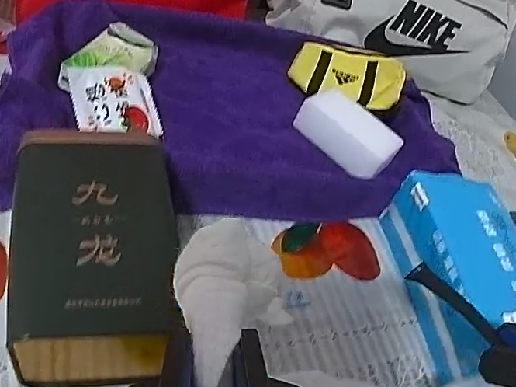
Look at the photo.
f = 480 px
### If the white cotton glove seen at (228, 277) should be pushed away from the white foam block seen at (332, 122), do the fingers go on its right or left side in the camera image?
Right

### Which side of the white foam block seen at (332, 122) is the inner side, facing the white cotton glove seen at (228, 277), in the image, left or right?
Left

